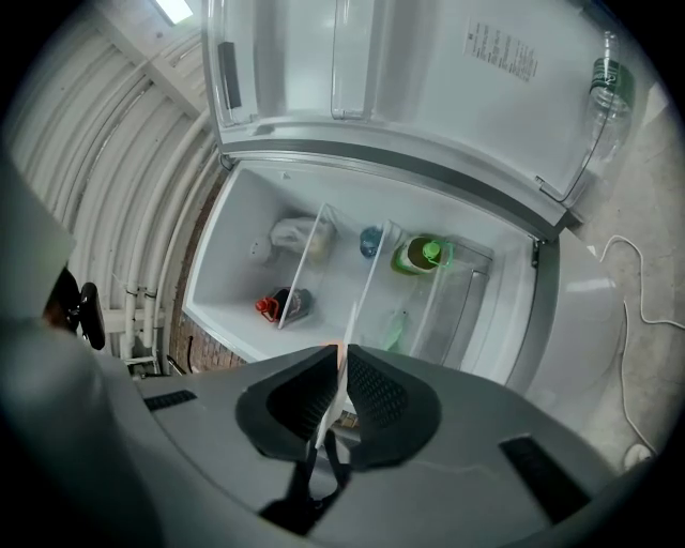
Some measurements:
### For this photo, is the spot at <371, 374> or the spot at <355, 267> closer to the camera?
the spot at <371, 374>

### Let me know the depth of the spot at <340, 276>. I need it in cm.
34.3 cm

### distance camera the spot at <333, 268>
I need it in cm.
34.8 cm

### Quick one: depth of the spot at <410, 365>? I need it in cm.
7.3 cm

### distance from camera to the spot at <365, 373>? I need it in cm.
8.5 cm

